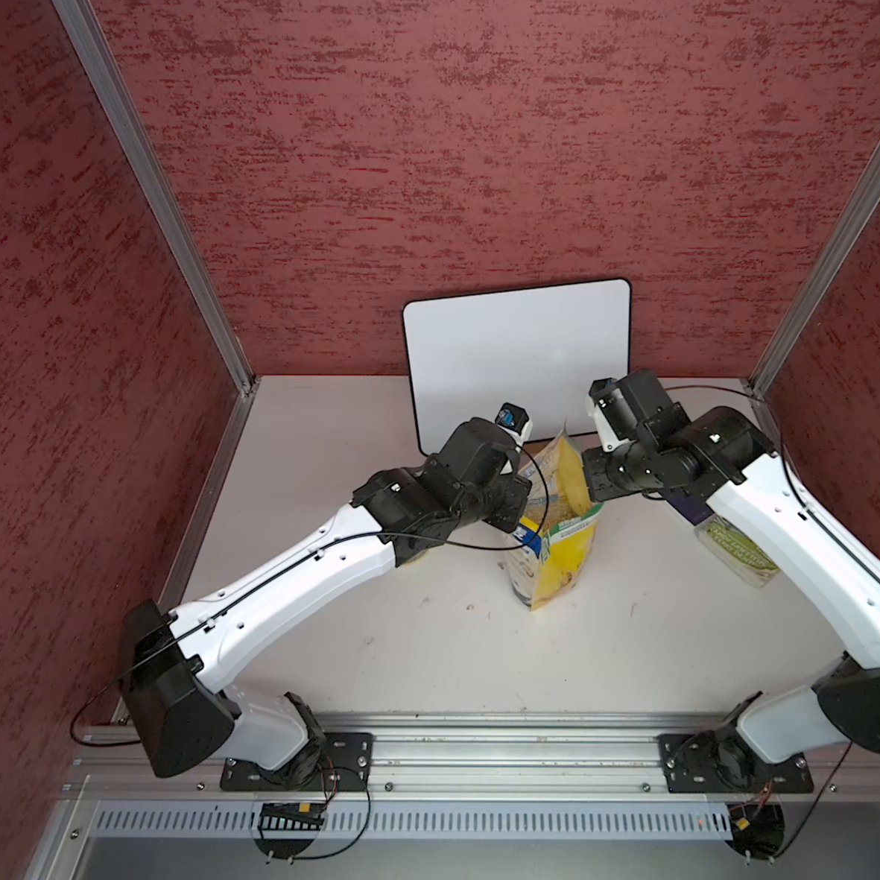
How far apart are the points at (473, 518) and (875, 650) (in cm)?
36.7
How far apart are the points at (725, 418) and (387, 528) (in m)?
0.328
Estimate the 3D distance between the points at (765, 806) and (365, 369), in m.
1.051
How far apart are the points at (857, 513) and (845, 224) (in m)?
0.512
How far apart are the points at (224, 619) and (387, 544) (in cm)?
14.0
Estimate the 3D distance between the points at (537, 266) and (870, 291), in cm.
58.1
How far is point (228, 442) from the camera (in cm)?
117.8
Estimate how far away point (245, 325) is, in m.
1.157
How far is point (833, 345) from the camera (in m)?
1.036
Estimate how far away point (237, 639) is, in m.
0.417
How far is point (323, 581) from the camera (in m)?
0.457
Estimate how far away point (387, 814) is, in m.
0.714
